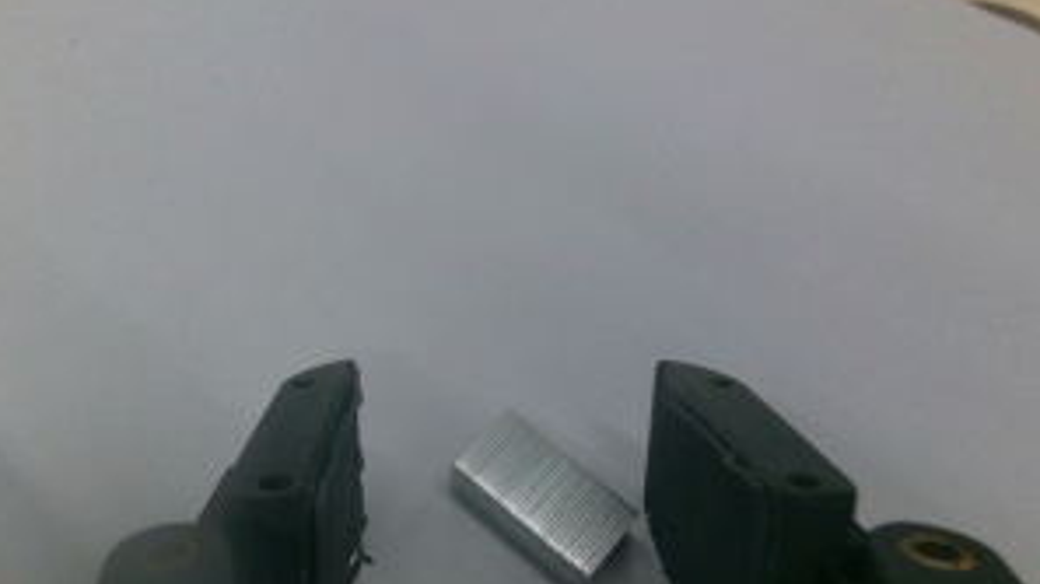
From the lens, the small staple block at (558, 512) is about 11 centimetres away.
